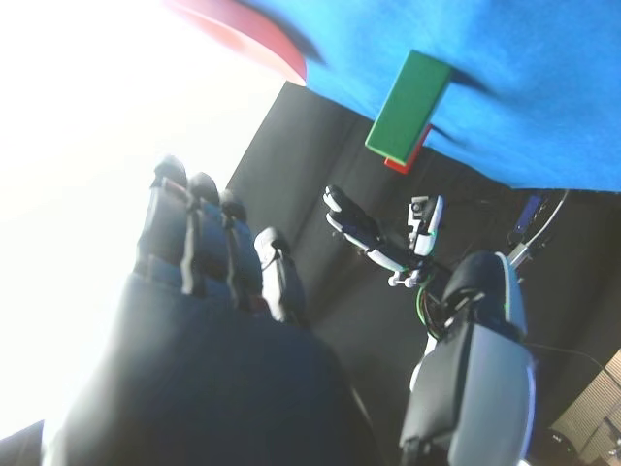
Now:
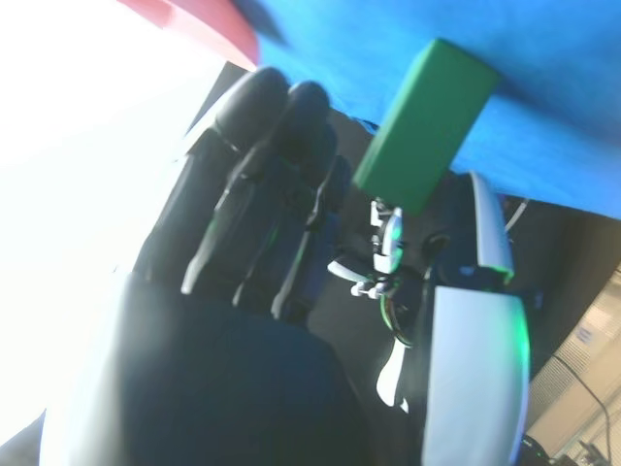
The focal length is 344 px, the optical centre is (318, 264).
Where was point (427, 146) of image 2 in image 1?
[407, 120]
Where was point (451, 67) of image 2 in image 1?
[421, 68]
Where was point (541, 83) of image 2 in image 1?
[474, 74]
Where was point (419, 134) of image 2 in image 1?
[402, 112]
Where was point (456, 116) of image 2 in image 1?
[426, 100]
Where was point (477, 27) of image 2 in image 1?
[426, 42]
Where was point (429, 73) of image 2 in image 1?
[407, 72]
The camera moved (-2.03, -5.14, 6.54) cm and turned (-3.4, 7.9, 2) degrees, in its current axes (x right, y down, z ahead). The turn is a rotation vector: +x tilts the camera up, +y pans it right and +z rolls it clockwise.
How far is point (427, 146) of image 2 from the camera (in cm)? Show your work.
Same point in image 1: (407, 120)
Lens distortion: small
Without the rotation = (407, 120) rotated by (3.4, -7.9, -2) degrees = (354, 97)
Parallax in x = 354 - 427 = -73 px
Pixels from centre = 354 - 318 = 36 px
Depth = (focal length * move right - pixels from centre * move ahead) / parallax = (344 * (-2.03) - 36 * 6.54) / (-73) = (-698.32 - 235.44) / (-73) = -933.76 / (-73) = 12.8 cm
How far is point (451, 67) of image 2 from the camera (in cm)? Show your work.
Same point in image 1: (421, 68)
Lens distortion: too large to triangulate
Depth: about 12.0 cm
